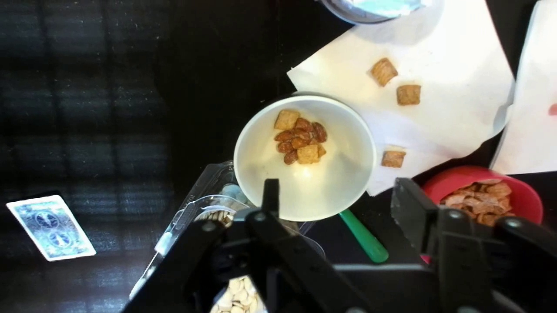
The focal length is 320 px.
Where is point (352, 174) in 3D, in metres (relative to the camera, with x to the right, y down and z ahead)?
(0.063, 0.014, 0.280)

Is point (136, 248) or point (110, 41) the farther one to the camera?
point (136, 248)

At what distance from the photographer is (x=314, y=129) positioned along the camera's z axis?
29.5cm

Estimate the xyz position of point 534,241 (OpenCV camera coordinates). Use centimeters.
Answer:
(8.3, 2.7, 10.5)

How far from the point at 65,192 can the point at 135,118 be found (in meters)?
0.127

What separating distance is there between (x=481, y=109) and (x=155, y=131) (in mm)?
313

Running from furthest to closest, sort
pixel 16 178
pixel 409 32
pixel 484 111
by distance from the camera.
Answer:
pixel 16 178
pixel 484 111
pixel 409 32

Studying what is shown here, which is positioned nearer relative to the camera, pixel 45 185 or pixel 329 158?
pixel 329 158

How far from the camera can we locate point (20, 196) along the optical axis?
34.9 centimetres

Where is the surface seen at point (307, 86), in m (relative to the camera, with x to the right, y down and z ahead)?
(0.025, -0.066, 0.289)

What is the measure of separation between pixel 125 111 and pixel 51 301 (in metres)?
0.304

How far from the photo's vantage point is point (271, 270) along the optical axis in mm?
101

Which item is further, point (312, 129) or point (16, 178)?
point (16, 178)

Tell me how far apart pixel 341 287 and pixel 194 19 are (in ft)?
0.842

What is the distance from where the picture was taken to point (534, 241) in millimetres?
105

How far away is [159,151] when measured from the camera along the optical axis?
1.061 feet

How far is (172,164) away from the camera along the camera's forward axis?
331 mm

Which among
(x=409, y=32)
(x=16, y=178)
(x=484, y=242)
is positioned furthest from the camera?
(x=16, y=178)

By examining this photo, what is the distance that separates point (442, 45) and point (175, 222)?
30.9cm

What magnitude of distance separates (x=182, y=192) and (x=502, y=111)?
32.9 centimetres

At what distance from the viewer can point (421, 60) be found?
28.0cm

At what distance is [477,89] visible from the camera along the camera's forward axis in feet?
0.956

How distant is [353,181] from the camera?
0.277 metres
